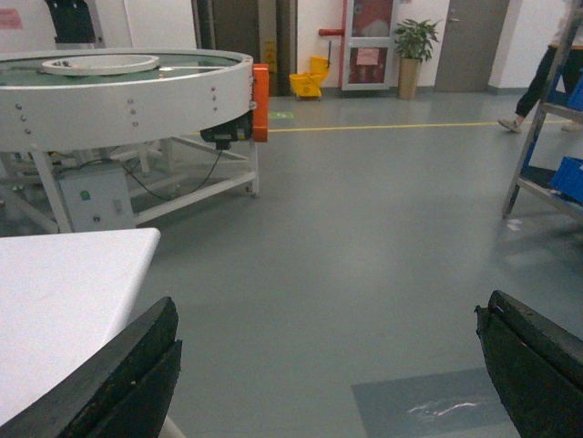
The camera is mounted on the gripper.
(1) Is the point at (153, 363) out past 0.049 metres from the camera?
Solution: Yes
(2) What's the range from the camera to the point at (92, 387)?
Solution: 0.066 metres
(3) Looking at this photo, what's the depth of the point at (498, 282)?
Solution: 1.698 metres
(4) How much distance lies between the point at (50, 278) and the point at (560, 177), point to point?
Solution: 2.282 metres
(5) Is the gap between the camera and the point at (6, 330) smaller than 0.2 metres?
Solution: No
